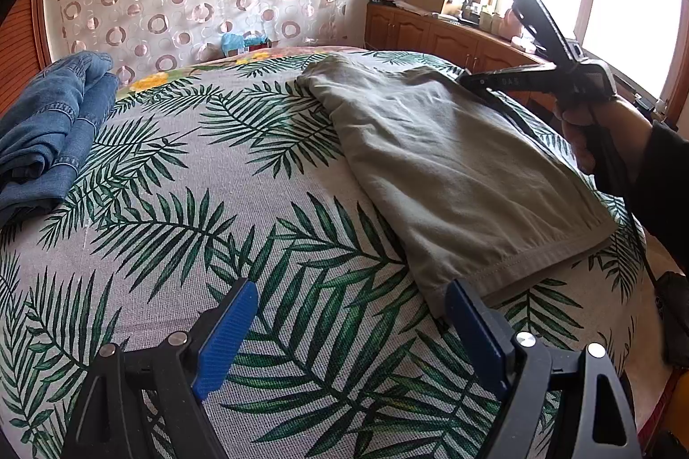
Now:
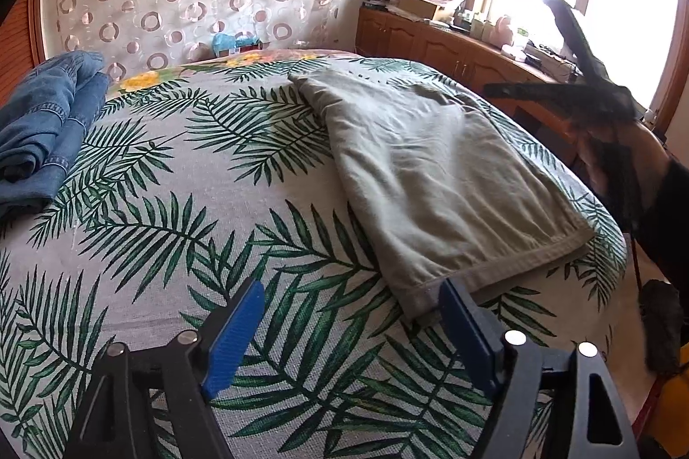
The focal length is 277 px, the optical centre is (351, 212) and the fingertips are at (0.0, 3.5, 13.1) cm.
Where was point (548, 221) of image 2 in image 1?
[571, 213]
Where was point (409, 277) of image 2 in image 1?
[435, 275]
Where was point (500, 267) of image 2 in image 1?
[530, 260]
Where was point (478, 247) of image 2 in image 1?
[507, 240]
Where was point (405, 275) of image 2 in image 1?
[431, 272]
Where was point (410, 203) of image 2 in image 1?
[433, 197]
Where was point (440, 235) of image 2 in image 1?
[467, 229]
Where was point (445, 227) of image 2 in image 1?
[471, 221]
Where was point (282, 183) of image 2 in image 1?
[303, 175]
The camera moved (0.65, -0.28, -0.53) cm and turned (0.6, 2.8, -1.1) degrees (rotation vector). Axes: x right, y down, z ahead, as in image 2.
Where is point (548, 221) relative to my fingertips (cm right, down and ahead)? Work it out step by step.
Same point in image 1: (571, 213)
Lens distortion: too large to triangulate
Estimated depth ≈ 17.4 cm
Right of the camera ≈ 15.2 cm
Down from the camera ≈ 0.7 cm
From the fingertips = (right, down, depth) - fingertips = (15.2, 0.7, 17.4) - (0.0, 3.5, 13.1) = (15.2, -2.8, 4.3) cm
Between the fingers? no
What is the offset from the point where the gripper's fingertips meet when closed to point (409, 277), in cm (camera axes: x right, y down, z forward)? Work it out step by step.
Same point in image 1: (435, 275)
Lens distortion: too large to triangulate
Estimated depth ≈ 12.6 cm
Right of the camera = (x - centre x) * depth / focal length = (409 - 351) * 12.6 / 277 = 2.6 cm
Down from the camera = (y - centre y) * depth / focal length = (277 - 212) * 12.6 / 277 = 3.0 cm
From the fingertips = (right, down, depth) - fingertips = (2.6, 3.0, 12.6) - (0.0, 3.5, 13.1) = (2.6, -0.5, -0.5) cm
Between the fingers? maybe
